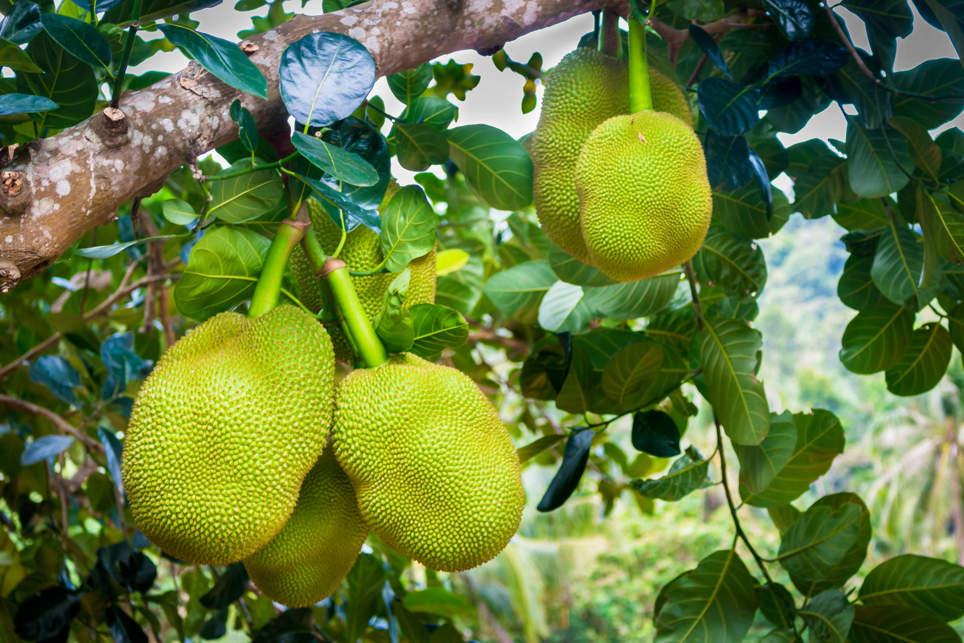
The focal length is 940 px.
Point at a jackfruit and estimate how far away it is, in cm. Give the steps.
Pixel: (229, 433)
Opposite edges: (168, 552), (295, 308)
Size in the image = sqrt((295 - 168)^2 + (552 - 308)^2) = 275 px
Actual size: about 24.2 cm
Distance = focal length * actual size / size in the image = 940 * 24.2 / 275 = 82.7 cm
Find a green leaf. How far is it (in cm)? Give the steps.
Pixel: (735, 379)
Opposite edges: (719, 318), (750, 443)
Size in the image = sqrt((750 - 719)^2 + (443 - 318)^2) = 129 px
Actual size: about 15.9 cm
Distance = focal length * actual size / size in the image = 940 * 15.9 / 129 = 115.9 cm
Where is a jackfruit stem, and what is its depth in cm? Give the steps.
Pixel: (354, 314)
Opposite edges: (329, 257), (377, 365)
Size in the image = sqrt((377 - 329)^2 + (365 - 257)^2) = 118 px
Actual size: about 11.6 cm
Distance = focal length * actual size / size in the image = 940 * 11.6 / 118 = 92.4 cm
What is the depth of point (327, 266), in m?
0.932
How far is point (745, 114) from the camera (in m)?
1.058
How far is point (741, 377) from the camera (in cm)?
115.0
